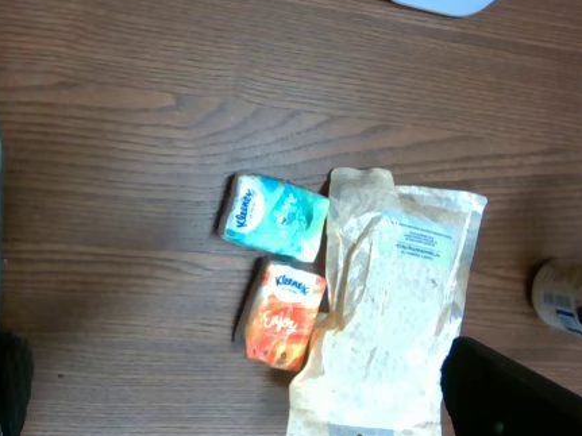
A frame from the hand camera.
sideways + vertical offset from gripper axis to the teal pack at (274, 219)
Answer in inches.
Right: 1.2 in, down: 3.3 in.
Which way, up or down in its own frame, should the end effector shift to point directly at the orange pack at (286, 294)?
Down.
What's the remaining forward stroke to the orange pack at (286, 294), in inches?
Approximately 7.7 in.
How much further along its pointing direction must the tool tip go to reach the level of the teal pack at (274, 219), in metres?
Approximately 0.218 m.
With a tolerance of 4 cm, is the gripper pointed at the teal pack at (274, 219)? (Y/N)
N.
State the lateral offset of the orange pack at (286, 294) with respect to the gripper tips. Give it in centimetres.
Right: 4.1 cm.
